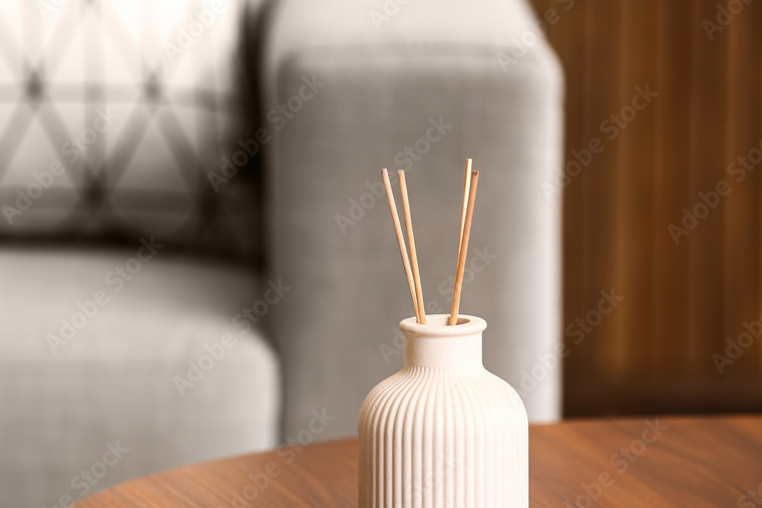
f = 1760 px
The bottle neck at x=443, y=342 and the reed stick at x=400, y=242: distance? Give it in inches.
2.2
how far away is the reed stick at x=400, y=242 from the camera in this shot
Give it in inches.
33.3
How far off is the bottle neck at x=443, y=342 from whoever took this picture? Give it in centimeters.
82.5
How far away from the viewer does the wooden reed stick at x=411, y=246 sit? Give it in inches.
33.9
